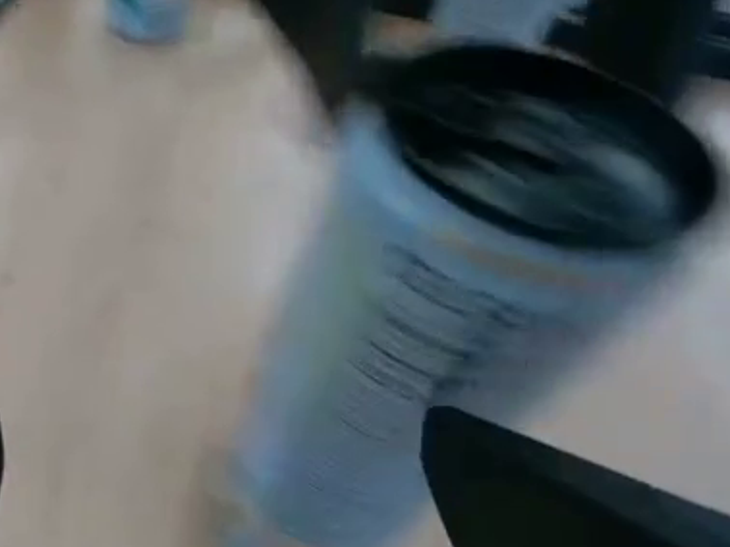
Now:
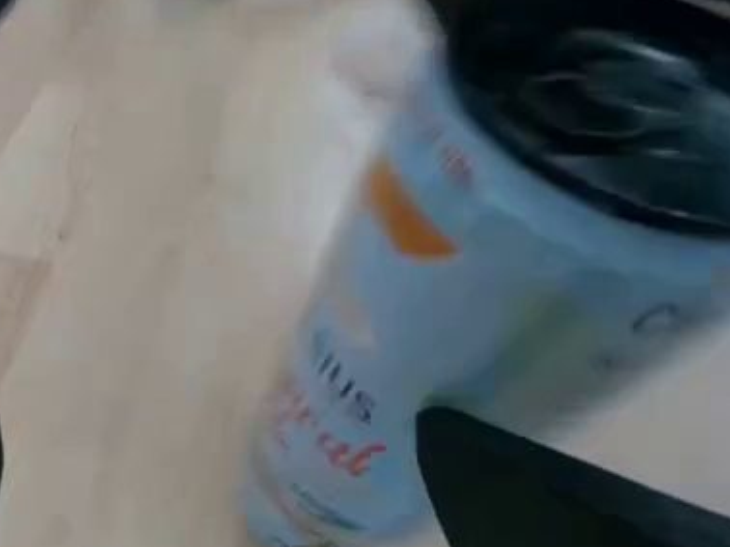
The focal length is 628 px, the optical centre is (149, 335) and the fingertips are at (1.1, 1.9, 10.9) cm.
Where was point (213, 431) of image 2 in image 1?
[167, 459]
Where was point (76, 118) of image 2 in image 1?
[22, 167]
